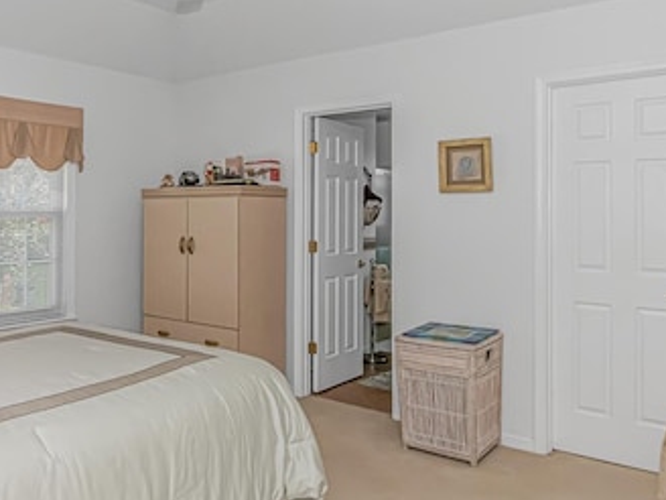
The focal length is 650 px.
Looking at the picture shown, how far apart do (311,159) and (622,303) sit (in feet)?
6.88

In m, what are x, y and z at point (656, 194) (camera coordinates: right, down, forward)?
(1.60, -0.29, 3.60)

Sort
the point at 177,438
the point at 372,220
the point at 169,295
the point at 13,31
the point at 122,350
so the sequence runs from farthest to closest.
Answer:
the point at 372,220 → the point at 169,295 → the point at 13,31 → the point at 122,350 → the point at 177,438

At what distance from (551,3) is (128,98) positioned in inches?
114

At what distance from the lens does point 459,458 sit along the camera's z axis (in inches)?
144

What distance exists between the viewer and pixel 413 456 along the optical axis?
12.2 feet

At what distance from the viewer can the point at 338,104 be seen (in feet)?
14.5

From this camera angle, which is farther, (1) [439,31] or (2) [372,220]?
(2) [372,220]

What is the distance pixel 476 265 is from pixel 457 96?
39.5 inches

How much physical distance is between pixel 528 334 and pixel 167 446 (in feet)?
7.85

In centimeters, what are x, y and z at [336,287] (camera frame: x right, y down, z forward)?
(0, 28, 496)

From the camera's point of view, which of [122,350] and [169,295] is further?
[169,295]

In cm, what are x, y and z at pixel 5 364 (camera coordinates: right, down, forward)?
(-137, 48, 255)

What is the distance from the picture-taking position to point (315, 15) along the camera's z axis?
4.01 m

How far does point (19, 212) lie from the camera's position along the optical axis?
3997mm

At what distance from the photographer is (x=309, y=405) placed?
4544mm

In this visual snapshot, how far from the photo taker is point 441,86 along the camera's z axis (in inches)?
159

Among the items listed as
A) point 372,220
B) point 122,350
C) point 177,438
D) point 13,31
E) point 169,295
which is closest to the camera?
point 177,438

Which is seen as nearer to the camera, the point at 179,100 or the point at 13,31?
the point at 13,31

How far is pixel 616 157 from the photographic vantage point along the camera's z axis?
368 centimetres

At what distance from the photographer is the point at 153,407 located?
2.13 metres

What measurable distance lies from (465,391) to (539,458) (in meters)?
0.60

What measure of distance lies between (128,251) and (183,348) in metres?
2.08
